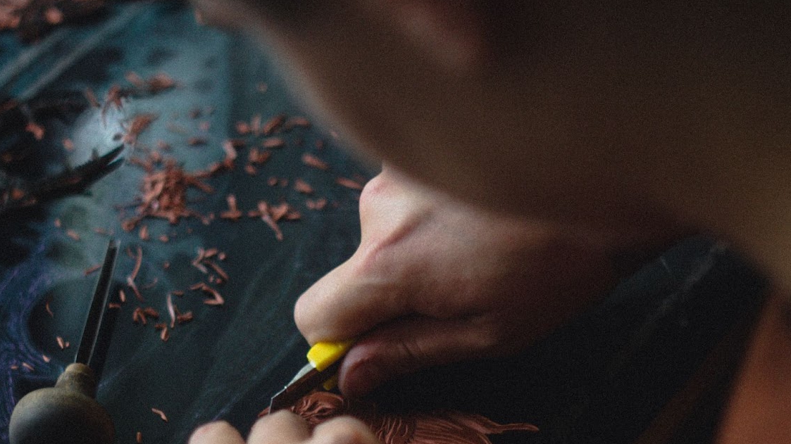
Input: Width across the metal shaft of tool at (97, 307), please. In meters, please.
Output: 0.006 meters.
